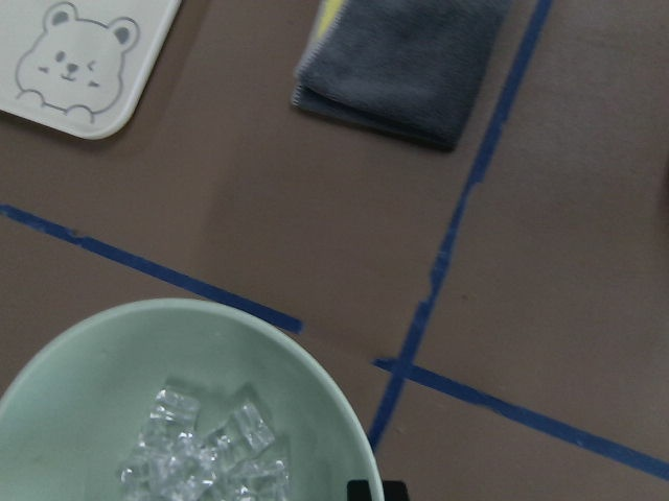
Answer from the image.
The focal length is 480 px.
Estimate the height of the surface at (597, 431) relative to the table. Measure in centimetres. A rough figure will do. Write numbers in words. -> Zero centimetres
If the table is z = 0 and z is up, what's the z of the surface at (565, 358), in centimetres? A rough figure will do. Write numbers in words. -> Zero centimetres
